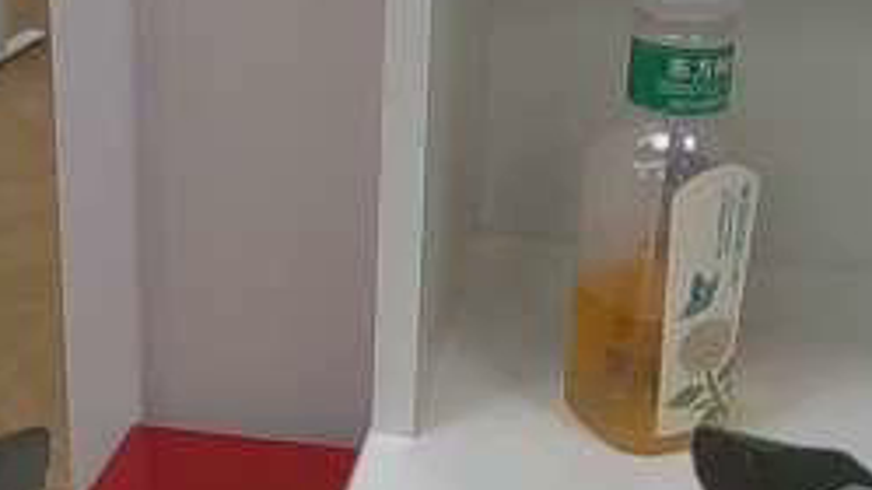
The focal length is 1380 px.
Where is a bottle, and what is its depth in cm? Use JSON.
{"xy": [667, 222], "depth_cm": 53.6}
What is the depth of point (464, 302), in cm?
71.1
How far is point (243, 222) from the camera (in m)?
0.843
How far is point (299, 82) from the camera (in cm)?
80.7
